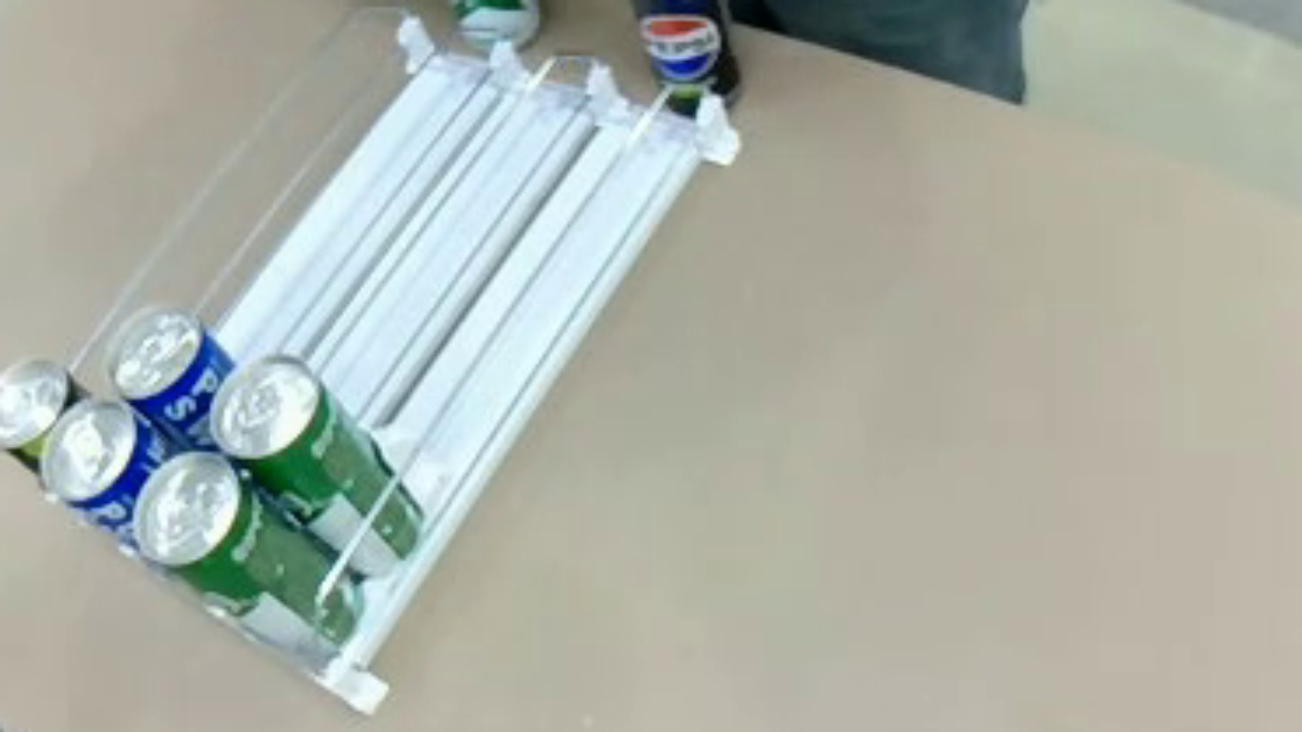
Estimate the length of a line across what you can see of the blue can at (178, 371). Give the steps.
True size ≈ 4.6 cm
Endpoints: (141, 409), (213, 338)
Size in the image = √((213 - 141)² + (409 - 338)²) = 101 px
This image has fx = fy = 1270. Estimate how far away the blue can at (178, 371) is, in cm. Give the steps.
Depth = focal length × true size / size in the image = 1270 × 4.6 / 101 = 57.8 cm
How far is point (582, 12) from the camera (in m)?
0.797
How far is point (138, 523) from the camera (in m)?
0.515
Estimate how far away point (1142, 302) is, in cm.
60.4
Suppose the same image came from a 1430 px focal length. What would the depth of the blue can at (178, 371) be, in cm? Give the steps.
Depth = focal length × true size / size in the image = 1430 × 4.6 / 101 = 65.1 cm
